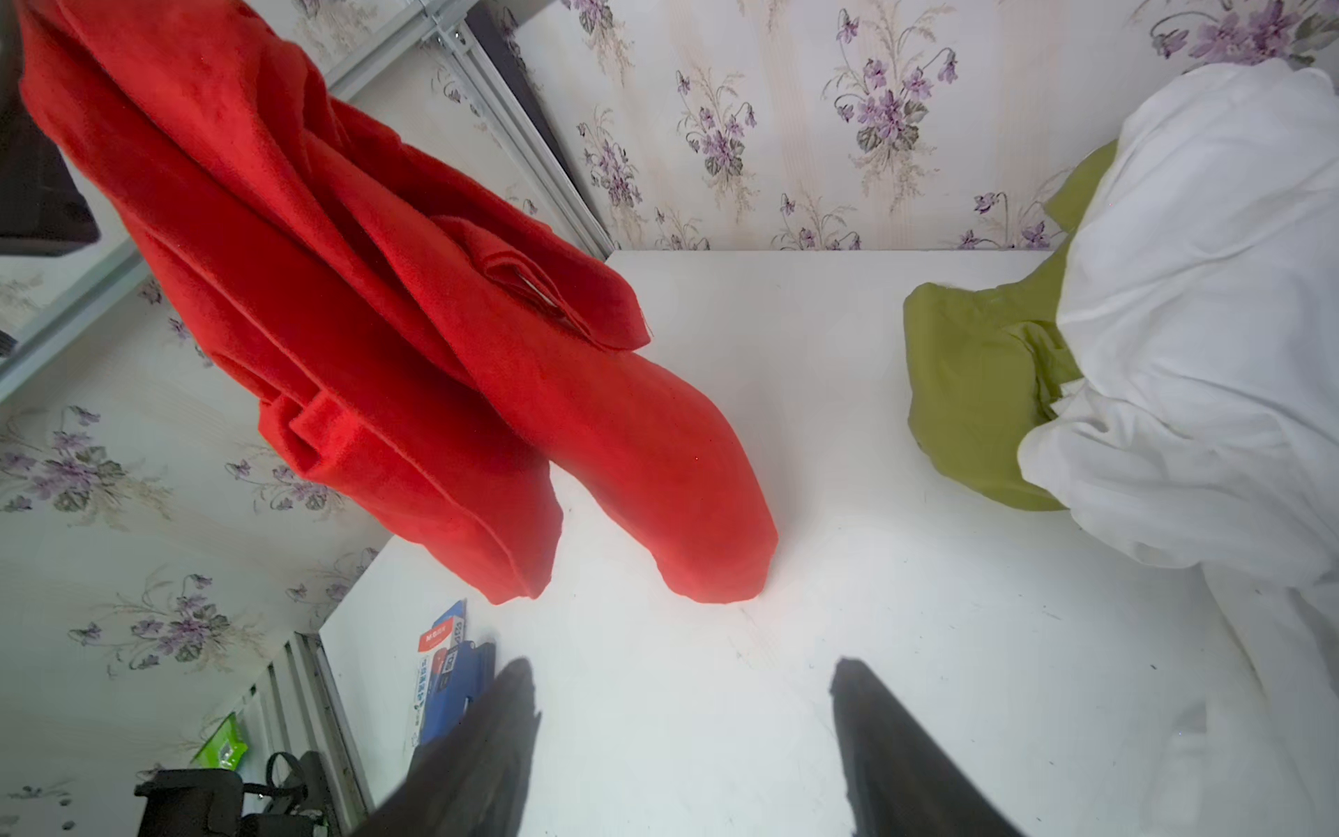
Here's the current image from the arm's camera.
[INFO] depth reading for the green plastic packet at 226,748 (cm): 56.0
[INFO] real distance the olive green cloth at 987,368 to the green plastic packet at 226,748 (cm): 89.2
